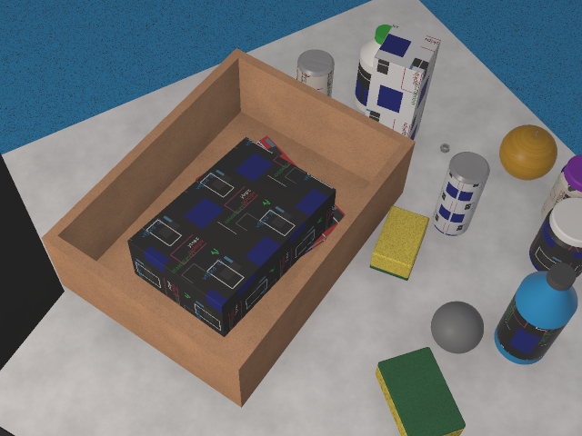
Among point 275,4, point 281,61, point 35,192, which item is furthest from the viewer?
point 275,4

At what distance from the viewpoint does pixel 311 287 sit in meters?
0.970

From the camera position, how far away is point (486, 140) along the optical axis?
3.995 feet

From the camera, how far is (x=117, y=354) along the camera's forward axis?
3.309ft

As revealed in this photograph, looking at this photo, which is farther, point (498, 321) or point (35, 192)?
point (35, 192)

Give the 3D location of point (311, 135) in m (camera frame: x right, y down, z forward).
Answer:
(0.030, -0.122, 1.168)

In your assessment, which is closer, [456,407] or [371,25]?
[456,407]

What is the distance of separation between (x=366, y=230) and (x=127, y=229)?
335mm

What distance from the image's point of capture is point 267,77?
3.704 feet

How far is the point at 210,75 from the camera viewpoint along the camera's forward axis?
3.661 ft

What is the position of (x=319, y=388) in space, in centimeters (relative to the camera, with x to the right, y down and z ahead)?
(3.6, 21.5, 99.0)

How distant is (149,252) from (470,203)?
426 millimetres

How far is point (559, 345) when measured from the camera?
103.0 centimetres

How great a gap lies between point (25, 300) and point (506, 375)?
23.40 inches

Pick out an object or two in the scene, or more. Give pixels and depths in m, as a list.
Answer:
- box (402, 79): 1.051 m

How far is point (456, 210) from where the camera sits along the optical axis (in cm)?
106.2

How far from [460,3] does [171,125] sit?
1913mm

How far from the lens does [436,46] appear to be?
1.057m
